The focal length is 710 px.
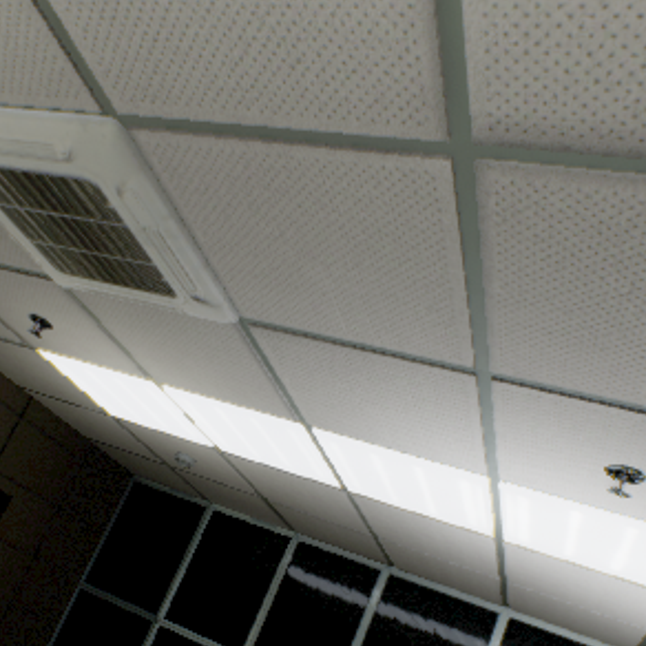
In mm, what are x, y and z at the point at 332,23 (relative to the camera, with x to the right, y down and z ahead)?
(11, -568, 1569)

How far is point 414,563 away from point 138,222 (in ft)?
13.5

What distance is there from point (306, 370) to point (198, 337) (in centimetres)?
54

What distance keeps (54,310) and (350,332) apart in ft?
6.13

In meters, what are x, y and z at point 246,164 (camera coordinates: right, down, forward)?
(-0.22, -0.40, 2.06)

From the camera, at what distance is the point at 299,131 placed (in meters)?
1.89

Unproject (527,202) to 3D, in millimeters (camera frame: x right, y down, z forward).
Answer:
(463, -252, 1764)

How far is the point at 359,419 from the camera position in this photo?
10.9 ft

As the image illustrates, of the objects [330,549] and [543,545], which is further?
[330,549]

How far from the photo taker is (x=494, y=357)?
2.39 metres

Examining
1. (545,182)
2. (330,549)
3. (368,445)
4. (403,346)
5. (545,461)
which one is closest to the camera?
(545,182)

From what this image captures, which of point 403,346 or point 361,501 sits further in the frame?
point 361,501

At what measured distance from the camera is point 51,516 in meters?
6.28

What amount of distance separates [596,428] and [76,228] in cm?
199

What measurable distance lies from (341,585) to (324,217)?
191 inches

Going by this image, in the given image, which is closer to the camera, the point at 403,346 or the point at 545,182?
the point at 545,182

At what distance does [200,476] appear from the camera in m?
6.01

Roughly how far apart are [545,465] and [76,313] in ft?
7.78

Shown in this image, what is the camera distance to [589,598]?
4.42m

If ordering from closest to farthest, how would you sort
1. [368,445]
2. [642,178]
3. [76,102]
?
[642,178] → [76,102] → [368,445]

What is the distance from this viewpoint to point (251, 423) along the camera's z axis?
13.3 feet

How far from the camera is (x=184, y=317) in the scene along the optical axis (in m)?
3.12

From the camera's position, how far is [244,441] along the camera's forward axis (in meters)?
4.44
